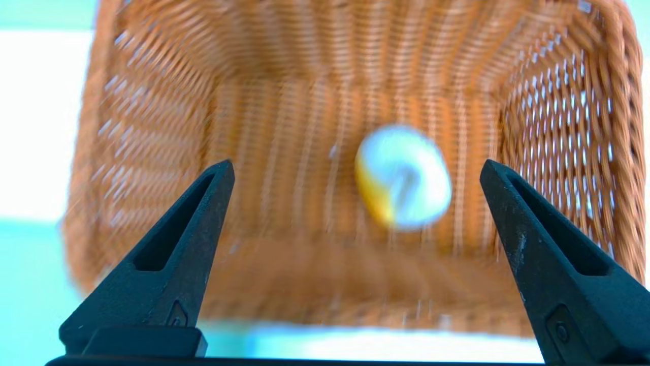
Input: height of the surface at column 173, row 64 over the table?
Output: 4.7 centimeters
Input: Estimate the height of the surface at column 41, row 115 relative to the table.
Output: 0.0 centimeters
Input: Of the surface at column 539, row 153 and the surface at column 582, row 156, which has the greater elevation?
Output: the surface at column 582, row 156
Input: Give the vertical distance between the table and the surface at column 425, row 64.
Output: 3.0 centimeters
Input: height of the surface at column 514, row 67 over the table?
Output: 3.4 centimeters
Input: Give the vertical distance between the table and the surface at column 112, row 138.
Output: 7.9 centimeters
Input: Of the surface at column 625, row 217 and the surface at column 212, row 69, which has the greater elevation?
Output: the surface at column 625, row 217
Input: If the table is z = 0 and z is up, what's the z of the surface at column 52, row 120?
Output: 0.0 centimeters
